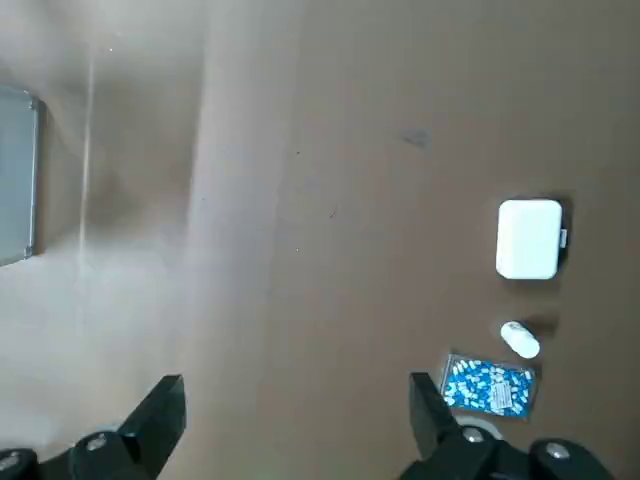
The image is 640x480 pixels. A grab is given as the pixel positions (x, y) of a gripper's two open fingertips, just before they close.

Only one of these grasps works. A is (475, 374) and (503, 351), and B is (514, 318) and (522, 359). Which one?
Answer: B

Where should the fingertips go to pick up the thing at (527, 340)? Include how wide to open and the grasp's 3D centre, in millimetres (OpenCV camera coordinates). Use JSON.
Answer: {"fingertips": [[504, 350], [533, 326]], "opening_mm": 52, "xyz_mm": [281, 138, 548]}

